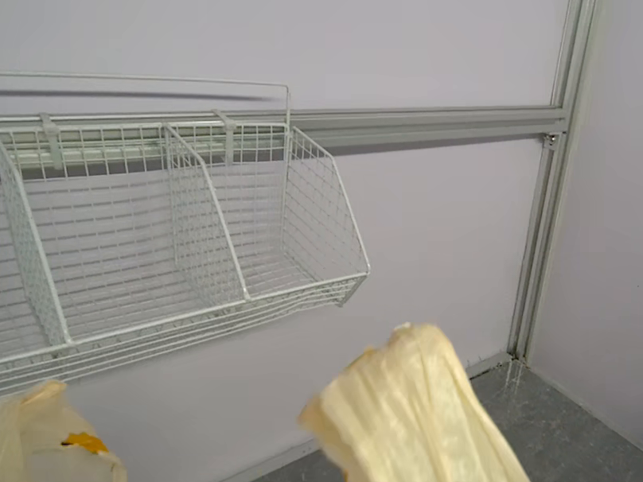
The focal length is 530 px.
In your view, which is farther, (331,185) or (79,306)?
(331,185)

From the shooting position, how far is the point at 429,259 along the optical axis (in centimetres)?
75.1

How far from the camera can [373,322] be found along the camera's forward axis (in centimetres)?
73.8

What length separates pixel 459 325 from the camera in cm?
83.1

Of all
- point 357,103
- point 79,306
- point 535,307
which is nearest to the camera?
point 79,306

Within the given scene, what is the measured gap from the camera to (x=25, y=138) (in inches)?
19.02

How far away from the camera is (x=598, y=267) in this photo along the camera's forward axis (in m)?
0.746

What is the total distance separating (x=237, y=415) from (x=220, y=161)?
283 millimetres

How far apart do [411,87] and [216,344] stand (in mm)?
347

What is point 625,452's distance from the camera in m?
0.663

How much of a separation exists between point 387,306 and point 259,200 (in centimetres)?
23.8

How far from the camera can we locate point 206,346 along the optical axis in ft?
2.090

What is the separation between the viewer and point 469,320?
838 mm

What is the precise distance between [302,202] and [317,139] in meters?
0.067

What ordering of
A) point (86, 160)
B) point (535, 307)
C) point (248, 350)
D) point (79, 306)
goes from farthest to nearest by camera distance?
point (535, 307) > point (248, 350) > point (79, 306) > point (86, 160)

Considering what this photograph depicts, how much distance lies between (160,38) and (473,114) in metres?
0.353

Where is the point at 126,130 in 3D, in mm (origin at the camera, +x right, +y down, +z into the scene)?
(-146, -80, 513)

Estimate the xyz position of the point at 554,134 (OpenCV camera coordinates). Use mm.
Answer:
(345, -152, 758)

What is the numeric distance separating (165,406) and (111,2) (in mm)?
361

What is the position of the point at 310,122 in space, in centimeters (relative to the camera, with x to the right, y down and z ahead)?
(-0.4, -10.8, 57.2)

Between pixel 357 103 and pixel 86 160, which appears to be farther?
pixel 357 103

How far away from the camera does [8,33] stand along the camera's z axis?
1.534 feet

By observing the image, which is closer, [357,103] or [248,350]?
[357,103]
